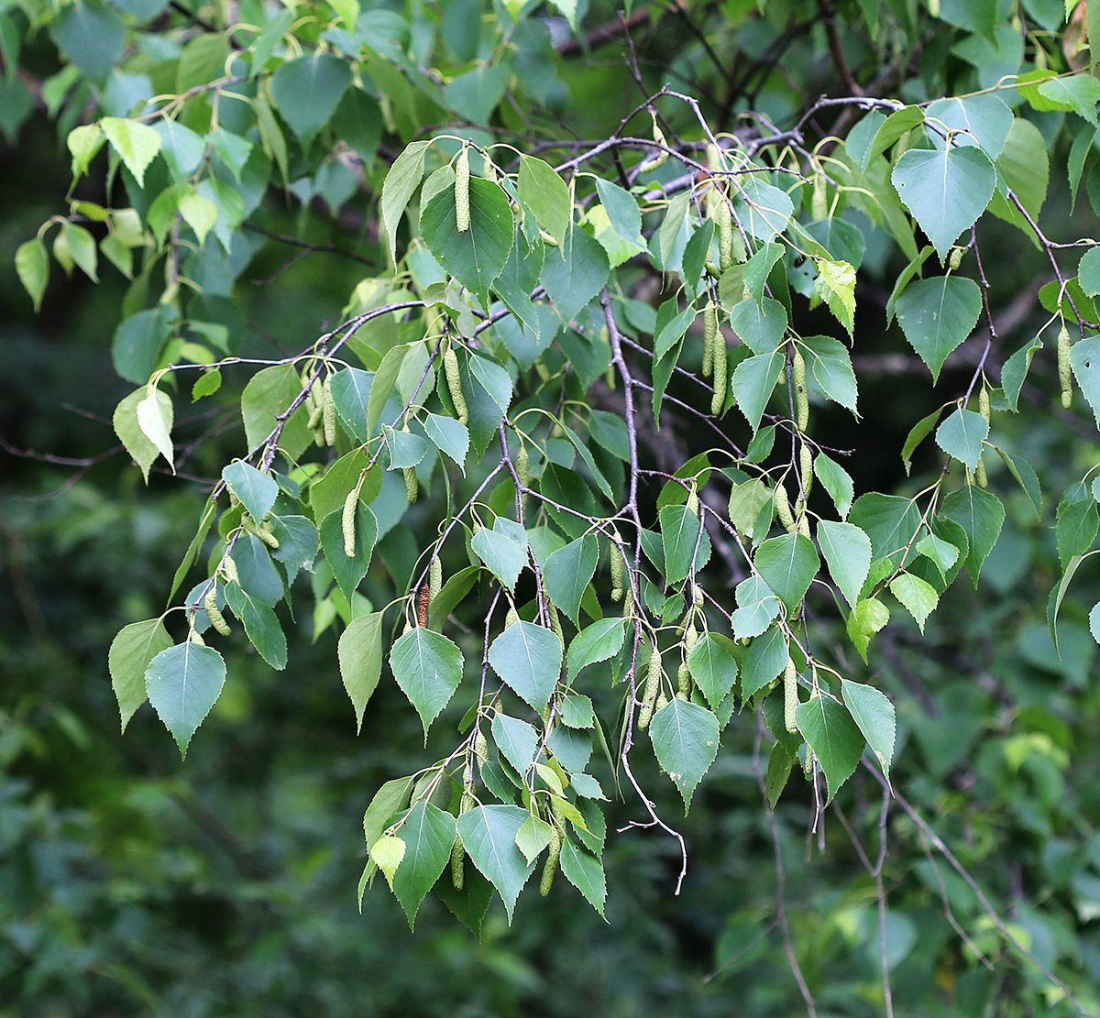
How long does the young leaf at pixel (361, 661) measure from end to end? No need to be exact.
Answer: 2 inches.
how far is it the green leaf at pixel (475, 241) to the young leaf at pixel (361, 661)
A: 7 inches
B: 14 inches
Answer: A
